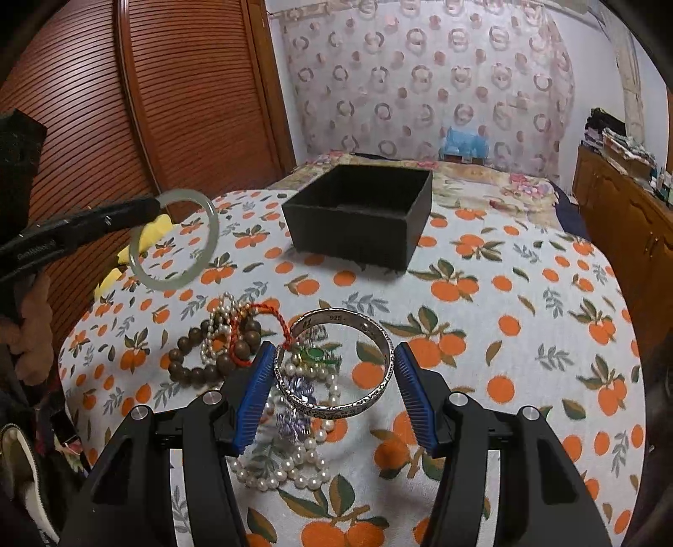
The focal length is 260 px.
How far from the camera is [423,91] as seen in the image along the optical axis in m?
1.458

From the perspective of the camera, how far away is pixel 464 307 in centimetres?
19.3

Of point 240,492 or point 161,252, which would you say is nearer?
point 240,492

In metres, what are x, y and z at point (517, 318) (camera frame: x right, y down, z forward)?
(0.150, 0.028, 0.173)

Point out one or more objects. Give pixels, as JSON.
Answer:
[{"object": "silver bangle", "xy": [336, 366]}]

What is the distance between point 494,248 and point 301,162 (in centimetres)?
236.7

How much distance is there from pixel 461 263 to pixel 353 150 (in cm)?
213.1

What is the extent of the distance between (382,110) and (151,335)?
212.3 centimetres

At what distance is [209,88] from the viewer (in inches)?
30.51

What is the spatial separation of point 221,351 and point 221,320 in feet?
0.088

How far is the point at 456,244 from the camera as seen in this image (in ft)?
0.827

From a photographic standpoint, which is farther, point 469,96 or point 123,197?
point 469,96

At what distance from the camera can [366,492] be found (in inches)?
4.31

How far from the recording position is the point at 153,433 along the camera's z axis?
5.6 cm

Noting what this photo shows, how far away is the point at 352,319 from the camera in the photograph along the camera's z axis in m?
0.142

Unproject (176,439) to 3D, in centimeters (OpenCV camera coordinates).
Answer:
(-5.1, 5.0, 6.0)

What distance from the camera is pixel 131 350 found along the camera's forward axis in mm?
208

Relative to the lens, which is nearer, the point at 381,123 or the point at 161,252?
the point at 161,252
